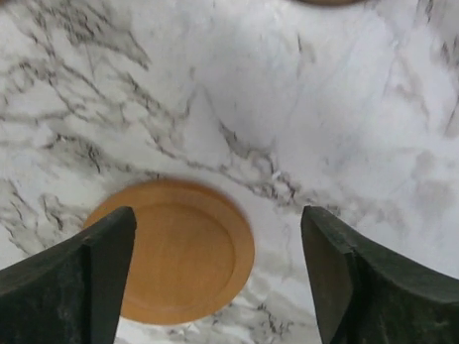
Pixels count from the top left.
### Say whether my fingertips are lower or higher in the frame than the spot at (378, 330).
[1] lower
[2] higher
2

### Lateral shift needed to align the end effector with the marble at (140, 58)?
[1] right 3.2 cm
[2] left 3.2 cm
2

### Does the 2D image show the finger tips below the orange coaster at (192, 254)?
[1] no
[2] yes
1

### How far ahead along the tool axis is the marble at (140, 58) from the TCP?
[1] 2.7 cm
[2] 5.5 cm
2

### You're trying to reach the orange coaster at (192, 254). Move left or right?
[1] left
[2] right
1

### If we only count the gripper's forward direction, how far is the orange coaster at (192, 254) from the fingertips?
1.2 cm

